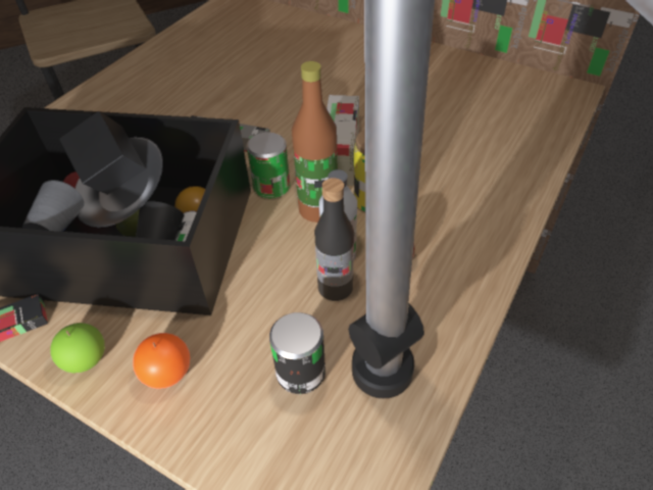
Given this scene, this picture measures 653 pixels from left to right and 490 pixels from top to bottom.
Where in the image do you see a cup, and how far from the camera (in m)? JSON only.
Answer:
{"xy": [158, 221], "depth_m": 0.879}

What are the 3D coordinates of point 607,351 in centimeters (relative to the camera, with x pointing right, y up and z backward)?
(83.8, -31.7, -164.3)

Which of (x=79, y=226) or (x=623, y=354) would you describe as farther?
(x=623, y=354)

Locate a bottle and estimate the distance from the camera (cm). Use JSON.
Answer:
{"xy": [312, 143], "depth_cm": 90.6}

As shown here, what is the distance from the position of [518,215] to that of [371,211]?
0.568 metres

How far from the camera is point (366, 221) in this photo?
23.32 inches

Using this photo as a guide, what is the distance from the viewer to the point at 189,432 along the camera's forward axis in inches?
30.72

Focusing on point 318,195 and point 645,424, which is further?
point 645,424

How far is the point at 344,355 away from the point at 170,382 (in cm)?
25.7

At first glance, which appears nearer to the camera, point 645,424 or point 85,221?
point 85,221

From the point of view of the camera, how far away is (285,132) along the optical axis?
123.1 cm

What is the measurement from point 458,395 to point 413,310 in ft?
0.548

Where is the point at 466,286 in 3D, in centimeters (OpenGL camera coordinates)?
(23.7, -7.0, -93.5)

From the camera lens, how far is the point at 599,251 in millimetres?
1901

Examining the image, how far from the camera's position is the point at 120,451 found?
1.488 metres

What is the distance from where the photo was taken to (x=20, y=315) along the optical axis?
89.4cm

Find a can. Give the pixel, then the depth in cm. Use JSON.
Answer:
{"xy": [268, 164], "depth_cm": 102.1}

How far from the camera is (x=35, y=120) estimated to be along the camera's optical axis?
1031mm

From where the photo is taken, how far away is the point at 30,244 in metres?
0.827

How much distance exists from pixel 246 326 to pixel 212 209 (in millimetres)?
193
